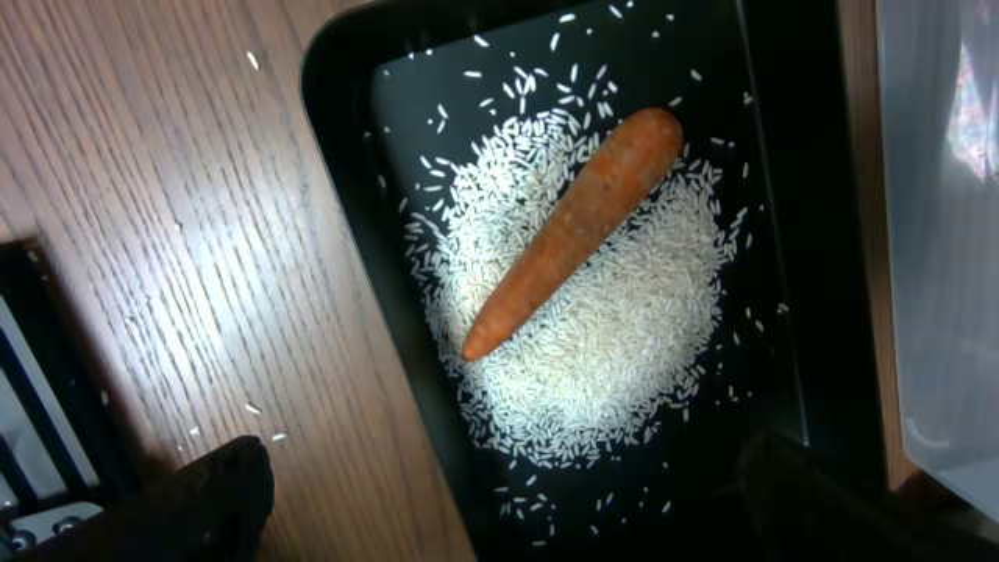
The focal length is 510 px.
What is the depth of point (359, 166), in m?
0.203
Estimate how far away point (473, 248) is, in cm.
22.1
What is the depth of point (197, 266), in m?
0.215
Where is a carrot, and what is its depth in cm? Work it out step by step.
Pixel: (626, 169)
Opposite edges: (462, 352), (672, 116)
Apparent span = sqrt((672 - 462)^2 + (352 - 116)^2) = 316 px
True span: about 12.9 cm
Depth = focal length * true span / apparent span = 510 * 12.9 / 316 = 20.8 cm
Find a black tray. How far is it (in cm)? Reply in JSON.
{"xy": [757, 44], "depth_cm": 21.0}
